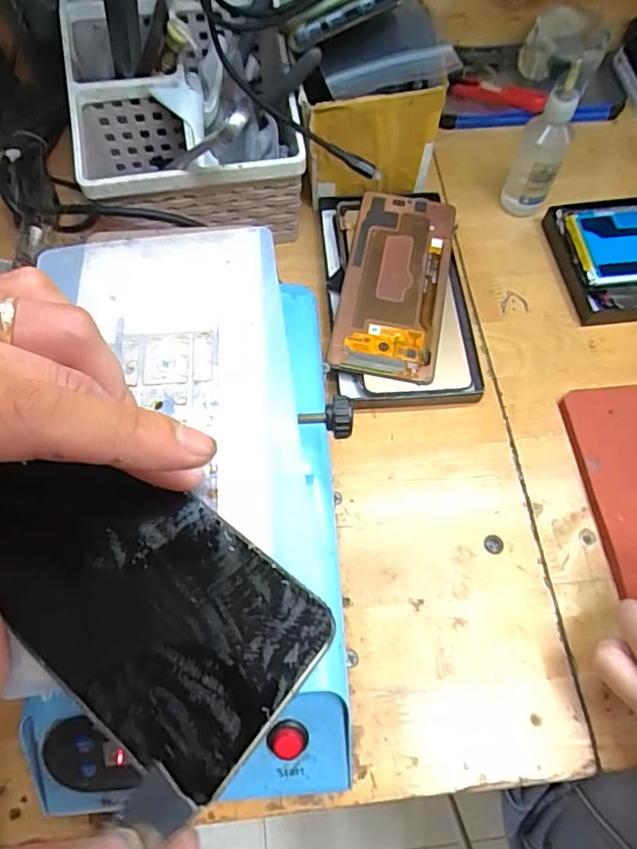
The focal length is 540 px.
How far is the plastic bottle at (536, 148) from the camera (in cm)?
39.3
